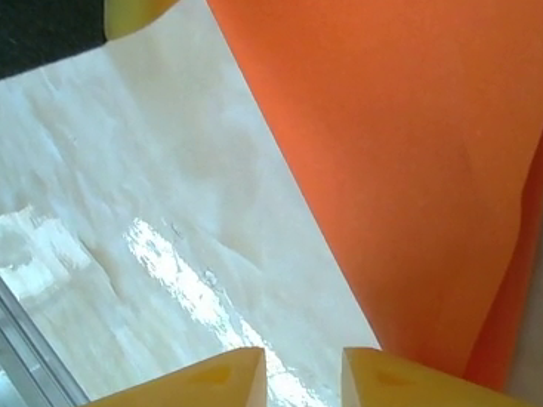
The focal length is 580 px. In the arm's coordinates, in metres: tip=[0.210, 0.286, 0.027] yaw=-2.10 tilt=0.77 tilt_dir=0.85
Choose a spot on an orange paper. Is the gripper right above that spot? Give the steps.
Orange paper: at (398, 18)
Where the gripper would land: (376, 324)
Offset right in the picture ~ 0.004 m
Offset up in the picture ~ 0.055 m
Picture right, in the arm's axes = (cos(yaw), sin(yaw)) = (cos(-2.10), sin(-2.10)) = (-0.505, -0.863)
Picture up, in the arm's axes = (-sin(yaw), cos(yaw)) = (0.863, -0.505)
Move = offset right * picture right + offset up * picture up = 0.004 * (-0.505, -0.863) + 0.055 * (0.863, -0.505) = (0.045, -0.031) m
New position = tip + move = (0.210, 0.286) + (0.045, -0.031) = (0.255, 0.255) m
Length of the move = sqrt(0.045**2 + (-0.031)**2) = 0.055 m
Lined up (within 0.02 m)? 0.055 >= 0.02, so no
